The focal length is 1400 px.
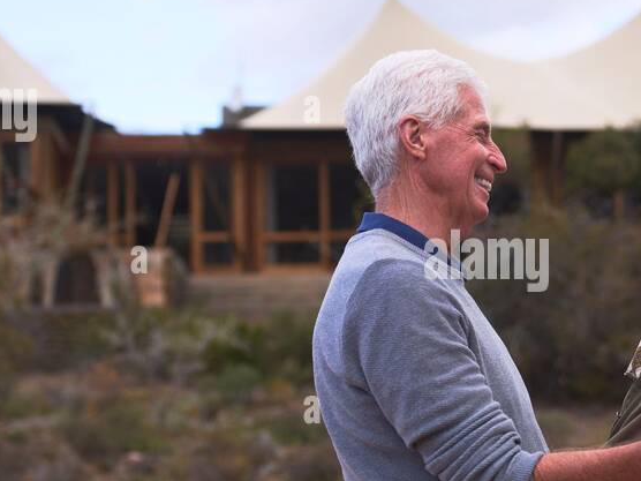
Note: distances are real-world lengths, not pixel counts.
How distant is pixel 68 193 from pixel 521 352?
12481 mm

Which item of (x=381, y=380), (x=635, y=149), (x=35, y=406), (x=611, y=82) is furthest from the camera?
(x=611, y=82)

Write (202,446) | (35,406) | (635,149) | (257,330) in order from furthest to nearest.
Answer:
(635,149) > (257,330) > (35,406) > (202,446)

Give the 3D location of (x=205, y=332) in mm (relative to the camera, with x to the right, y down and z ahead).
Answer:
(-1431, 1166, 17821)

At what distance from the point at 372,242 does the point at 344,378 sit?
0.80 ft

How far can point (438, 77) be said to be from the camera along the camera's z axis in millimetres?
2469

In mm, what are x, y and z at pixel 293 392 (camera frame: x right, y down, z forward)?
(-306, 1736, 15993)

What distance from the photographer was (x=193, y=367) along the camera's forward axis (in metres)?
16.8

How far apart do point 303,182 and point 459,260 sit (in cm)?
2379

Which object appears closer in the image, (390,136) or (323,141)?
(390,136)

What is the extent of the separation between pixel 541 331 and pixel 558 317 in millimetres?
294

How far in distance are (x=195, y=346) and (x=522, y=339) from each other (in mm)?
4193

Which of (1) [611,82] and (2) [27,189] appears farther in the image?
(1) [611,82]

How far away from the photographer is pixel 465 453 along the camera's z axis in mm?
2225

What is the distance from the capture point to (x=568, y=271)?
52.2 feet

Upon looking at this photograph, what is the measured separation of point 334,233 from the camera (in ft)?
84.1

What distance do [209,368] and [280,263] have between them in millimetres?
8956

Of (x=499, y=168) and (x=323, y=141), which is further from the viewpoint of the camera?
(x=323, y=141)

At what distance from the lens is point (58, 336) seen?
20.3 metres

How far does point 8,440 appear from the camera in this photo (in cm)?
1331

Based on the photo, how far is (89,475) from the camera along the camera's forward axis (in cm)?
1210

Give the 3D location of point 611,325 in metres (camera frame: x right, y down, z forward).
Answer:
(3.22, 0.94, 15.24)

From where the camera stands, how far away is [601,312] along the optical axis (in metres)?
15.2
